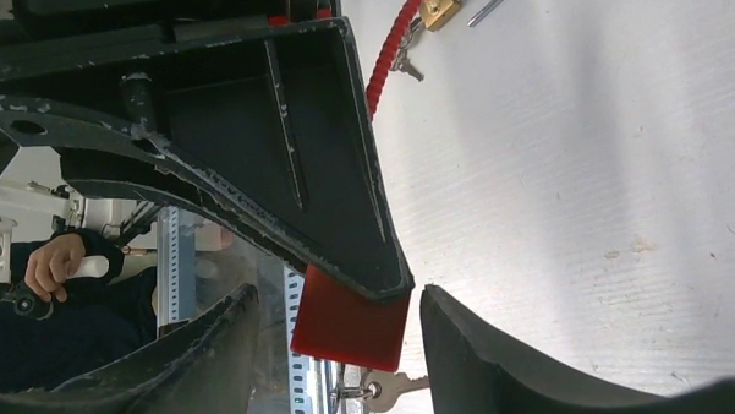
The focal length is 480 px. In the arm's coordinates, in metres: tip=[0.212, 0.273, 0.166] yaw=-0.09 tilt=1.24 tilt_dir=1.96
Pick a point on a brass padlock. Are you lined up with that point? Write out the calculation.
Brass padlock: pixel (439, 4)
Going straight down, the gripper lands at: (340, 296)
Offset right in the image ~ -0.077 m, after correcting for the viewing angle (in raw pixels, the point is right of the landing spot)
Offset up in the image ~ 0.192 m
Image right, in the arm's axes = (cos(yaw), sin(yaw)) = (cos(-0.09), sin(-0.09)) = (0.996, -0.090)
Image up, in the arm's axes = (-sin(yaw), cos(yaw)) = (0.090, 0.996)
Move = offset right * image right + offset up * image up = -0.077 * (0.996, -0.090) + 0.192 * (0.090, 0.996) = (-0.059, 0.198) m
Target = tip + move = (0.212, 0.273) + (-0.059, 0.198) = (0.153, 0.471) m
Distance to move = sqrt((-0.059)**2 + 0.198**2) = 0.207 m
Lined up (within 0.02 m)? 0.207 >= 0.02, so no
